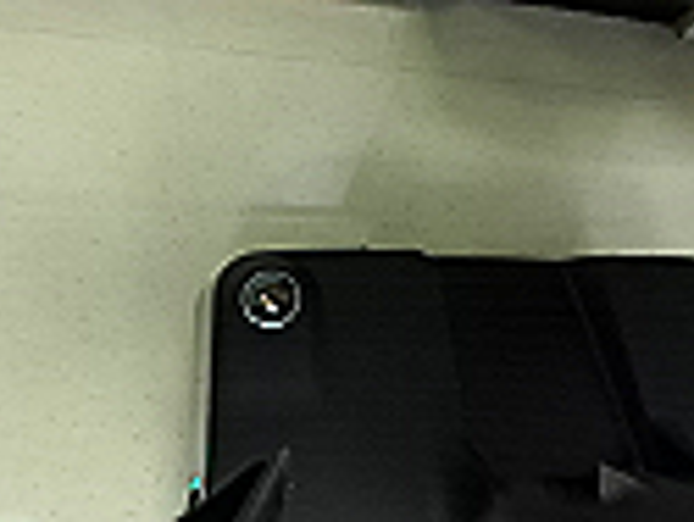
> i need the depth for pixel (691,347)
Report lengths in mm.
536 mm
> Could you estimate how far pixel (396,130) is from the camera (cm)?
91.0 cm
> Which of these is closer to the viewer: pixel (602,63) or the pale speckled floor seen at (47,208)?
The pale speckled floor seen at (47,208)
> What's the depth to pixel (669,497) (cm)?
22.5 cm
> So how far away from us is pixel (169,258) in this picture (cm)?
76.1 cm
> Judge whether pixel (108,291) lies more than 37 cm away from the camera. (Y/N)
Y
